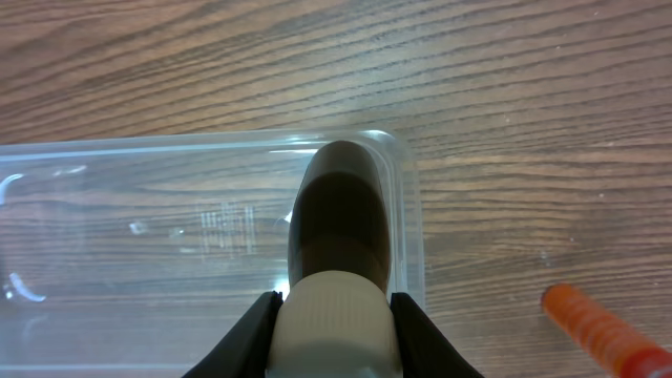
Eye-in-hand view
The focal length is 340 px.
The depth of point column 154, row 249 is 25.5 cm.
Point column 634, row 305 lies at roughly 23.4 cm from the camera.
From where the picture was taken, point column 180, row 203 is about 24.8 cm away.
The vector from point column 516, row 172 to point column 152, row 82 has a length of 25.8 cm.
